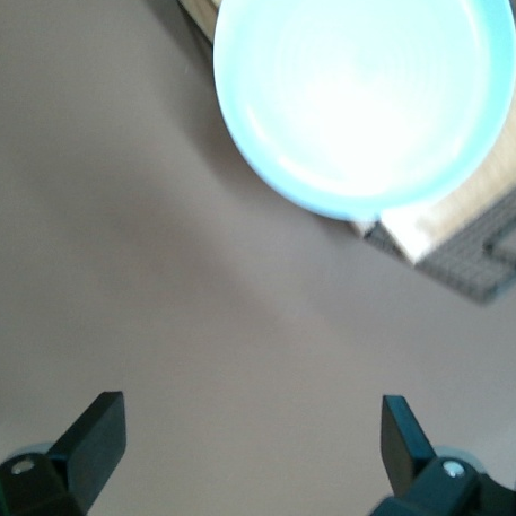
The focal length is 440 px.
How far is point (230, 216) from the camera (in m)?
0.449
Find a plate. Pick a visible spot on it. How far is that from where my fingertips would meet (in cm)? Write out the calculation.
Where the fingertips would meet: at (257, 405), depth ≈ 16.4 cm
Plate: at (365, 87), depth ≈ 27.7 cm
Ahead = object depth - fingertip depth = 27.7 - 16.4 = 11.3 cm
Right of the fingertips ≈ 6.1 cm
Down from the fingertips ≈ -16.1 cm
Straight-line distance = sqrt(ahead^2 + right^2 + down^2) = sqrt(11.3^2 + 6.1^2 + (-16.1)^2) = 20.6 cm
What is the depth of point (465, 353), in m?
0.492
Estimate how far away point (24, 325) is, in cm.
44.9
